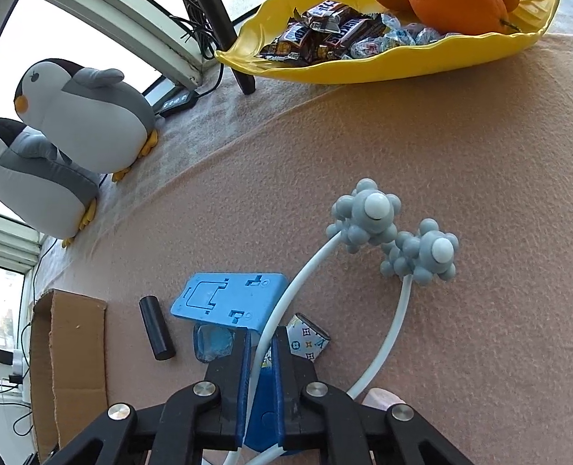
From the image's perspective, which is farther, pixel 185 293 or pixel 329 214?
pixel 185 293

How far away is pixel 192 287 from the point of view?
0.582ft

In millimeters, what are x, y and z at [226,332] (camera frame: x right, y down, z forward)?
(-33, 57, 147)

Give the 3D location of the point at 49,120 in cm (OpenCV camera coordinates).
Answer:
(-27.8, -14.8, 22.3)

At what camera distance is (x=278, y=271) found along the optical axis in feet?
0.526

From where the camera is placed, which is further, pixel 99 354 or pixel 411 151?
pixel 99 354

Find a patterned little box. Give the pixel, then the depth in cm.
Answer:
[306,338], 12.7 cm

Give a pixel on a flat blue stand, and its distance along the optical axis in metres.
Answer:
(230, 295), 0.155 metres

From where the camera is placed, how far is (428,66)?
0.115 m

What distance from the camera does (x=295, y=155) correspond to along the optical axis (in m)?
0.185

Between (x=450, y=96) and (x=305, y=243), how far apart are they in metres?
0.137

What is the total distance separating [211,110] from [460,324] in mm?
281

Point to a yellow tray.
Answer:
(394, 64)

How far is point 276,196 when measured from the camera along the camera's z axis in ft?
0.591

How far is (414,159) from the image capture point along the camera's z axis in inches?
5.56

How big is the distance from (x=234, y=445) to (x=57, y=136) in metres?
0.381

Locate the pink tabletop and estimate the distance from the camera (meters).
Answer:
(483, 311), 0.099 meters

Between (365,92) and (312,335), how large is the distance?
16.2 centimetres

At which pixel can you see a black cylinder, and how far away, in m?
(157, 329), 0.179 m

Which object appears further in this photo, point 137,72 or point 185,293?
point 137,72

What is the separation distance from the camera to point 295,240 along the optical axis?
16.2 cm

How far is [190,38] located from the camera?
28.4cm
